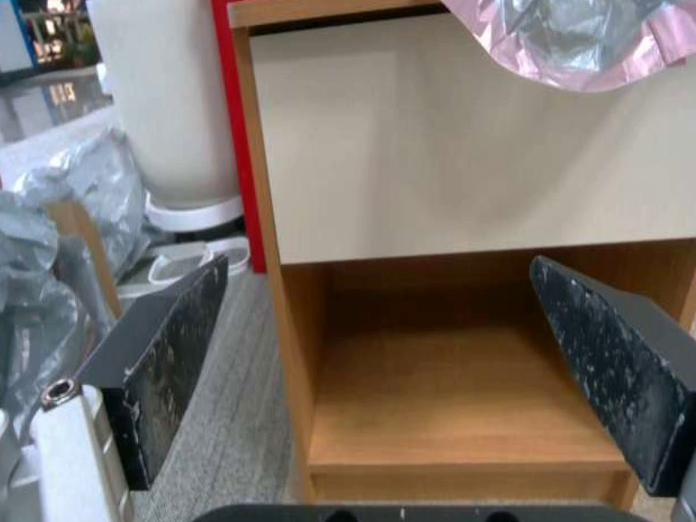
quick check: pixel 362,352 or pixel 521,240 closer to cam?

Pretty sure it's pixel 521,240.

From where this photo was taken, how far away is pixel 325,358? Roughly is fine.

Depth: 55 cm.

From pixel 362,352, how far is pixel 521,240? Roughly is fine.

Estimated: 30 cm.

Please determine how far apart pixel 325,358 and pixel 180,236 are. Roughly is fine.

Around 64 cm.

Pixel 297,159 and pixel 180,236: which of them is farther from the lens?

Pixel 180,236 is the more distant one.

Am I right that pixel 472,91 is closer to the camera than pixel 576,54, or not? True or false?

false

